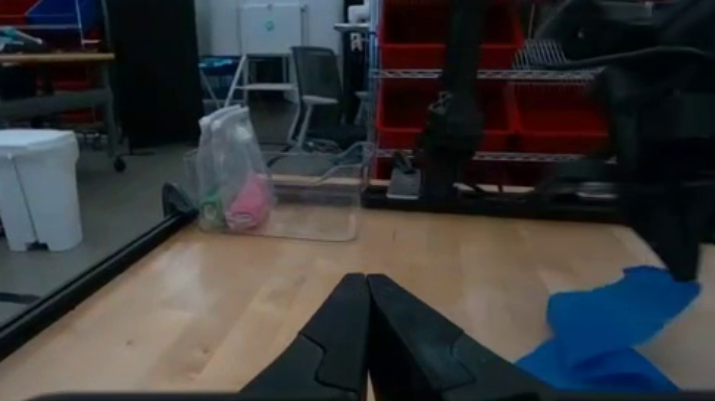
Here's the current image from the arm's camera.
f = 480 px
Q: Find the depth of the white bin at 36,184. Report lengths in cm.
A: Approximately 228.1 centimeters
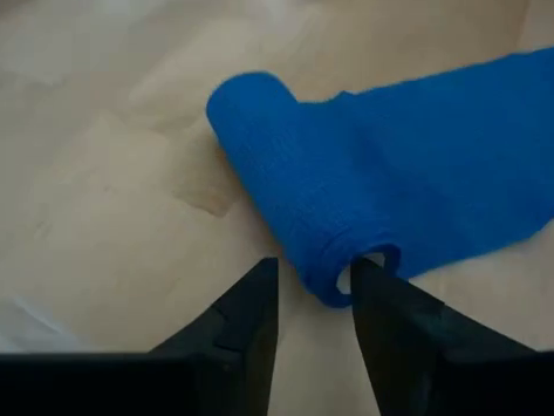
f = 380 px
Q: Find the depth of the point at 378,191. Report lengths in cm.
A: Approximately 15.8 centimeters
